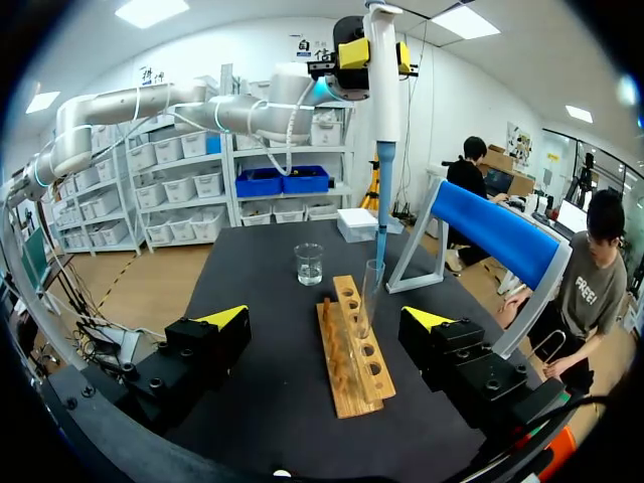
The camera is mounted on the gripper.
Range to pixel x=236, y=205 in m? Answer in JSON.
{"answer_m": 1.87}
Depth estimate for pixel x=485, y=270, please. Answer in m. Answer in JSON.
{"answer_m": 1.73}
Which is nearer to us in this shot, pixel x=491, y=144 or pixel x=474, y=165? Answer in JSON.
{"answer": "pixel x=474, y=165"}
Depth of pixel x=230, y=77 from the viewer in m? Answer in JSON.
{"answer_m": 1.30}
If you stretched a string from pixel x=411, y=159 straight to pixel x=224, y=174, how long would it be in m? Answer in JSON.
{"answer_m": 2.24}
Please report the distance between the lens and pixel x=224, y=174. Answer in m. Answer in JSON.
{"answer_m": 1.71}
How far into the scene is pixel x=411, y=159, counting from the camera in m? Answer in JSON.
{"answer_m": 2.52}
